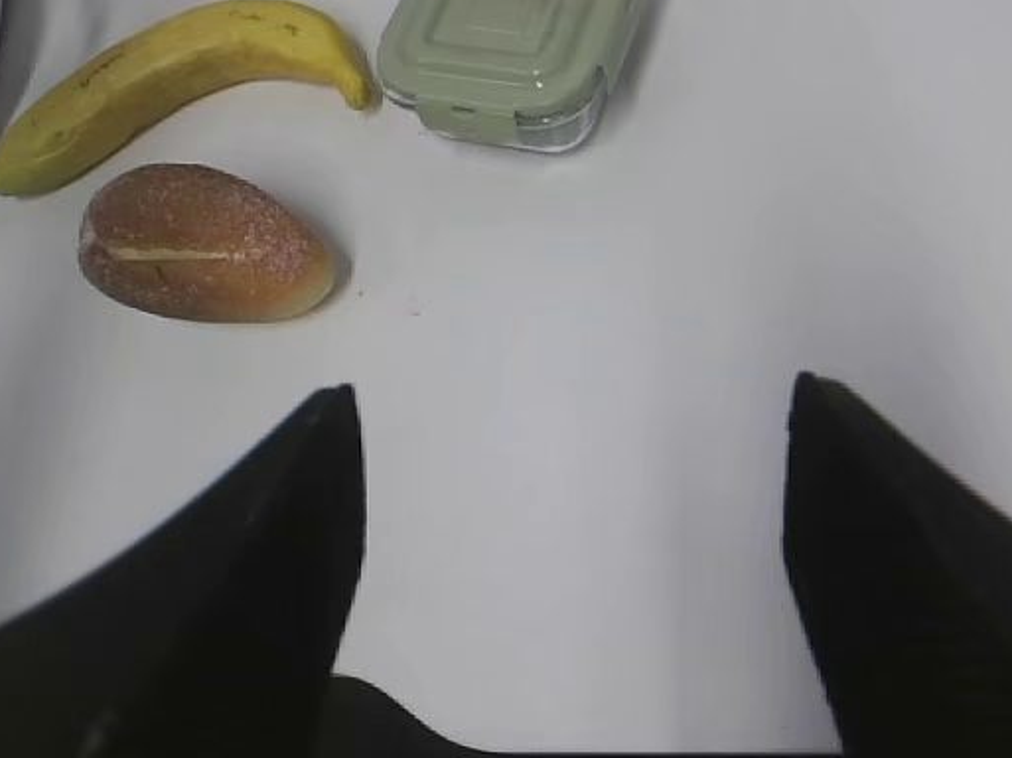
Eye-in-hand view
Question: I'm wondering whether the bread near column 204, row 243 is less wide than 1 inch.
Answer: no

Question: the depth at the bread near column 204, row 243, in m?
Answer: 0.381

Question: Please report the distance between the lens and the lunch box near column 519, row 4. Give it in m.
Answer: 0.412

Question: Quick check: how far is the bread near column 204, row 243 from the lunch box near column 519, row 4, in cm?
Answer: 16.2

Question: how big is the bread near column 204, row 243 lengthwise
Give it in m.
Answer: 0.104

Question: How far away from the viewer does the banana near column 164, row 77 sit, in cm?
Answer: 47.5

